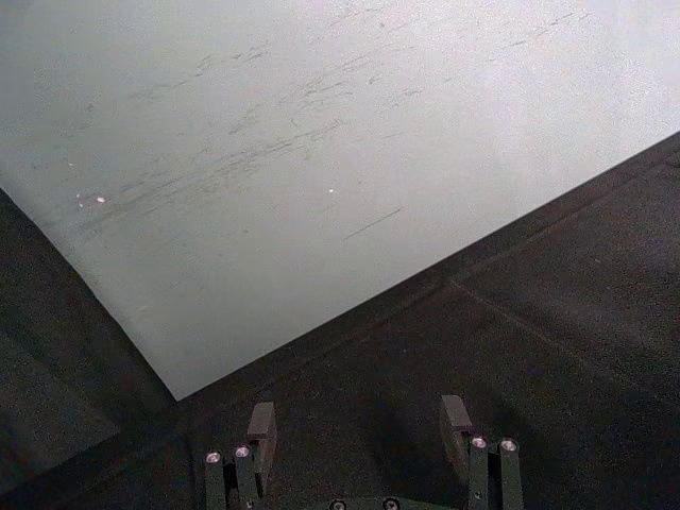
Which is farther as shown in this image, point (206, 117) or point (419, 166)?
point (419, 166)

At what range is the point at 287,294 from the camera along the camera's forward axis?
0.75 metres

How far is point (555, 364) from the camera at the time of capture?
0.995ft

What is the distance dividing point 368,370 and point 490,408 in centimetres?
10.2

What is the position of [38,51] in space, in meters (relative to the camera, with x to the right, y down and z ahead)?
(-0.375, -0.244, 0.514)

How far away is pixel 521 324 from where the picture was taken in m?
0.34

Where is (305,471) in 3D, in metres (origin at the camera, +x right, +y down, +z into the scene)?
(-0.025, 0.153, 0.287)

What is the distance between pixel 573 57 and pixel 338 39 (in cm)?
49.1

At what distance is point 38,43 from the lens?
51.1 centimetres

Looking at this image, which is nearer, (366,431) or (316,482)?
(316,482)

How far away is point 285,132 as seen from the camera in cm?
65.6

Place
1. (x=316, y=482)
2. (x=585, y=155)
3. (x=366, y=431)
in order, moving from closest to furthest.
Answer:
(x=316, y=482)
(x=366, y=431)
(x=585, y=155)

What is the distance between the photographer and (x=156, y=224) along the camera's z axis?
0.63m

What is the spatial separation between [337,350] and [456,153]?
0.53m

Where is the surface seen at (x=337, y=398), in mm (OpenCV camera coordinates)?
(-3, 120, 333)

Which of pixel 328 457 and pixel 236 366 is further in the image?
pixel 236 366

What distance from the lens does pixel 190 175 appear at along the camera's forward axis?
624 millimetres

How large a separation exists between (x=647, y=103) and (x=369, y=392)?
991 mm

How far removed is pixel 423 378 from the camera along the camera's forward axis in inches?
12.82

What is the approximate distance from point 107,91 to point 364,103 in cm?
37.6

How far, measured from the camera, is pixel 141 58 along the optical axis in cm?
55.5

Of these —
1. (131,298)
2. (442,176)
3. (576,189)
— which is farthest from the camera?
(442,176)

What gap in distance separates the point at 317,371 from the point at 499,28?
687 mm
